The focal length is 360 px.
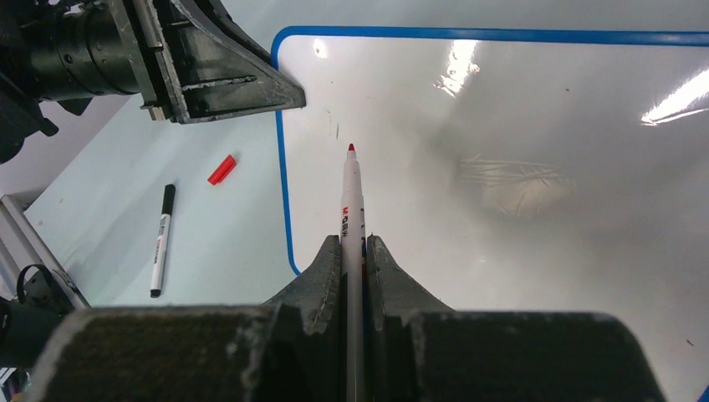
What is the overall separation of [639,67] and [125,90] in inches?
12.14

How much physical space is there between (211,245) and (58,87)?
20.5 cm

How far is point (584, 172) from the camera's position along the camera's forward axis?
0.627 feet

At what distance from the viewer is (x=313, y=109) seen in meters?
0.249

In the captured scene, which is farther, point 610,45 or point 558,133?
point 558,133

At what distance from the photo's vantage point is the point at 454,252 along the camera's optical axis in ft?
0.811

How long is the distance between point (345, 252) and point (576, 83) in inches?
5.74

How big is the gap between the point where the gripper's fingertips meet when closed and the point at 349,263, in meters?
0.039

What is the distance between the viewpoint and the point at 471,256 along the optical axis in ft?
0.796

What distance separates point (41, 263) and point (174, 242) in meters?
0.213

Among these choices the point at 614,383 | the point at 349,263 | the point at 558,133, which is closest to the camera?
the point at 614,383

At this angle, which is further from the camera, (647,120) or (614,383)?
(647,120)

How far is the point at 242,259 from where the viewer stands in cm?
38.1

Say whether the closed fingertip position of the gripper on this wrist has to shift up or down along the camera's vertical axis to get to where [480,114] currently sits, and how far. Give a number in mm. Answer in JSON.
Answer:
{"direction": "up", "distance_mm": 67}

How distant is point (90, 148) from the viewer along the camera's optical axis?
55.1 centimetres

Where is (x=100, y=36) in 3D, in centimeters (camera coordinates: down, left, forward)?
(-10.6, 16.4, 22.6)

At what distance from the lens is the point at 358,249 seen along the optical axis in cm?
12.3

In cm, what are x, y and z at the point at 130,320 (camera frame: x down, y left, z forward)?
(1.1, 2.2, 3.4)

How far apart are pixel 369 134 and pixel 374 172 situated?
0.027 m

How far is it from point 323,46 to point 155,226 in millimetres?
337

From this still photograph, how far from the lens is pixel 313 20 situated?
52.1 cm

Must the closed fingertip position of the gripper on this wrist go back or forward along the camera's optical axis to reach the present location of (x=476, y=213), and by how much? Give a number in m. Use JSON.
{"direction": "forward", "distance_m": 0.079}

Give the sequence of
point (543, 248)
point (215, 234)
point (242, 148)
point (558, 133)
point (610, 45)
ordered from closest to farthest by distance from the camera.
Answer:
point (610, 45) → point (558, 133) → point (543, 248) → point (215, 234) → point (242, 148)

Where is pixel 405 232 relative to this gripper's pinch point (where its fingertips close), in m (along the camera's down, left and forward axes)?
(0.004, -0.035, 0.109)

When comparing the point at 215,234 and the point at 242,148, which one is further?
the point at 242,148

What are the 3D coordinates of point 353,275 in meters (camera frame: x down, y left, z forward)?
(0.021, 0.001, 0.102)

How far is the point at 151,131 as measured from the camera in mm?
523
